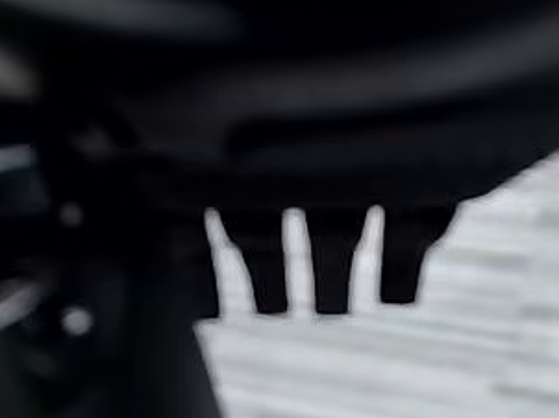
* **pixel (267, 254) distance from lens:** 0.115m
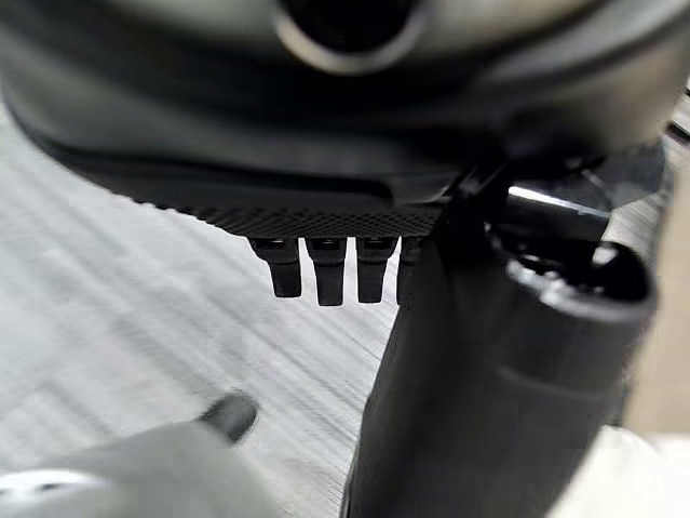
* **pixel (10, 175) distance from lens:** 0.626m
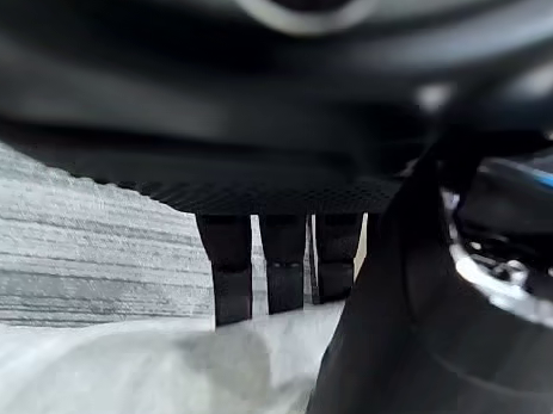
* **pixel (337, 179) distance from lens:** 0.075m
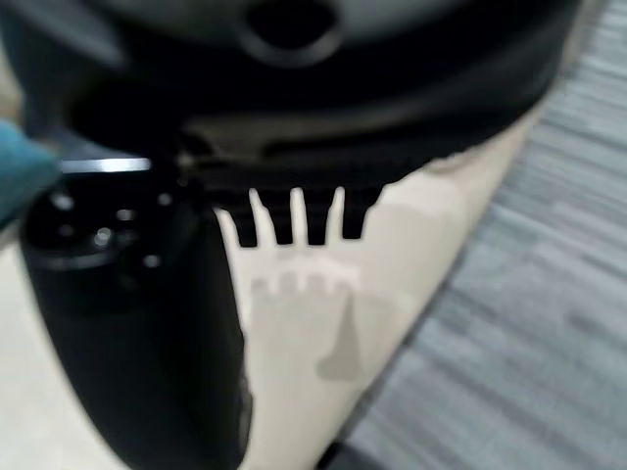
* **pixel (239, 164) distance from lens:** 0.064m
